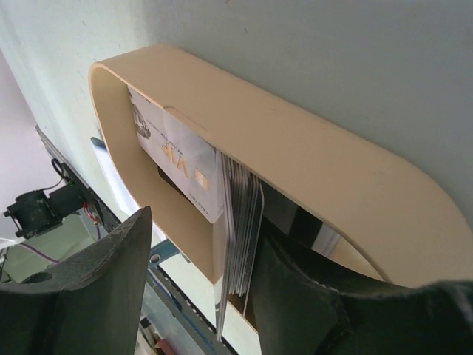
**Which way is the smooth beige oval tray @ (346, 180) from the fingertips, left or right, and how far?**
It's 42 millimeters to the right.

